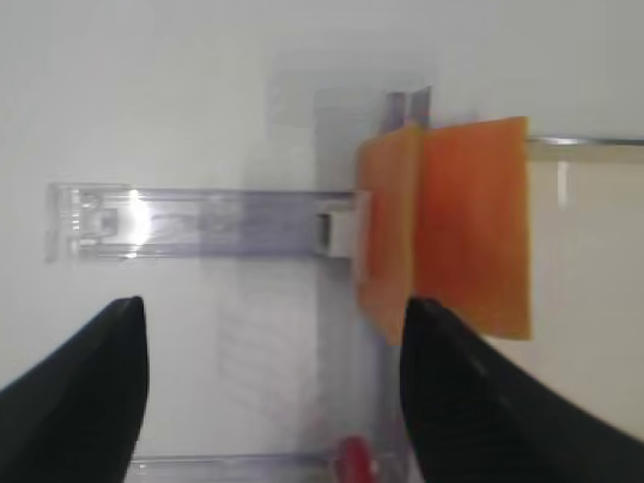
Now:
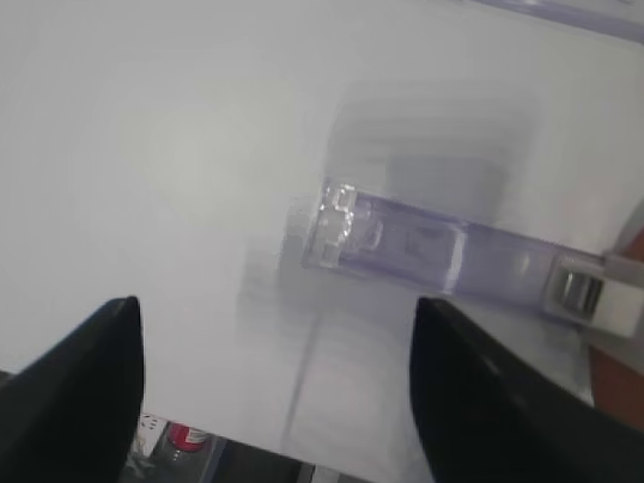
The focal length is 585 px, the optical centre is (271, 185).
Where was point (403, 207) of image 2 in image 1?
out of view
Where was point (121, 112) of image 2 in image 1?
out of view
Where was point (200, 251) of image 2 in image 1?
out of view
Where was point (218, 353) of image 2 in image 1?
out of view
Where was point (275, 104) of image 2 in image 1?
out of view
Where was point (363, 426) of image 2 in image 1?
out of view
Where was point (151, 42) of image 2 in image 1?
out of view
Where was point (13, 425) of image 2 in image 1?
on the gripper
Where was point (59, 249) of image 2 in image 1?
out of view
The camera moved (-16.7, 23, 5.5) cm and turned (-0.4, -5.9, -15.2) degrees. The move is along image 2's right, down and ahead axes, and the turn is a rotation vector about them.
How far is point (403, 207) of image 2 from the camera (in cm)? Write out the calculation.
Same point in image 1: out of view, so can't triangulate
Estimated depth ≈ 26.1 cm
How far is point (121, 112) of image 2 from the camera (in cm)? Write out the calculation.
Same point in image 1: out of view, so can't triangulate
Estimated depth ≈ 26.8 cm
